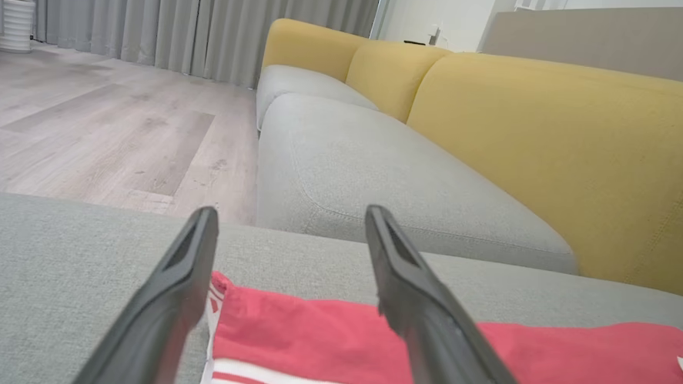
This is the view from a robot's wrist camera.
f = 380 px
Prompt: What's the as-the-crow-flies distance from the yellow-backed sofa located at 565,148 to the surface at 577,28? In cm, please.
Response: The distance separating the yellow-backed sofa located at 565,148 and the surface at 577,28 is roughly 69 cm.

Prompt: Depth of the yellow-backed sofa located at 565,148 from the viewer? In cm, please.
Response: Looking through the camera, the yellow-backed sofa located at 565,148 is about 89 cm away.

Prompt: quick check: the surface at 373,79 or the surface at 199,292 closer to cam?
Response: Between the surface at 373,79 and the surface at 199,292, the one closer to the camera is the surface at 199,292.

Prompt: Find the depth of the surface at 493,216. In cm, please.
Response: Looking through the camera, the surface at 493,216 is about 73 cm away.

